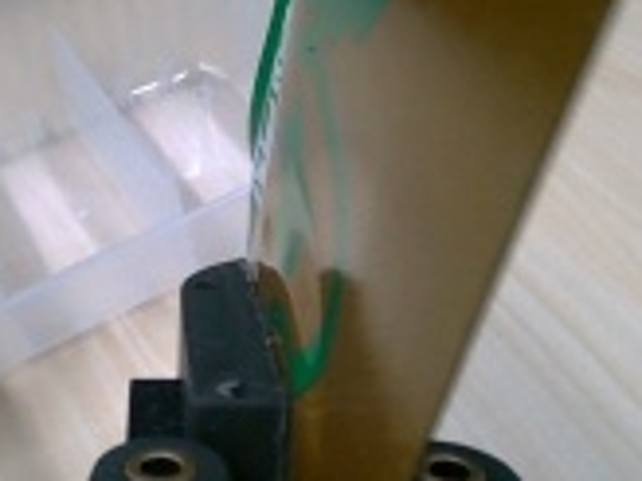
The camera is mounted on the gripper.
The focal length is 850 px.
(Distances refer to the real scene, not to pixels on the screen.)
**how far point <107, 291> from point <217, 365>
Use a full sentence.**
In the real scene, point <107, 291> and point <217, 365> are separated by 25.3 cm, point to point.

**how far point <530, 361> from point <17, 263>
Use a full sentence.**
In the real scene, point <530, 361> and point <17, 263> are separated by 22.1 cm, point to point.

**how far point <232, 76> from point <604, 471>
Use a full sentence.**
In the real scene, point <232, 76> and point <604, 471> are separated by 25.7 cm, point to point.

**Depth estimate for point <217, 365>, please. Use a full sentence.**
Measured from the camera, point <217, 365> is 8.4 cm away.

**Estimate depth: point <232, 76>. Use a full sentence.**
Point <232, 76> appears at a camera distance of 44.7 cm.

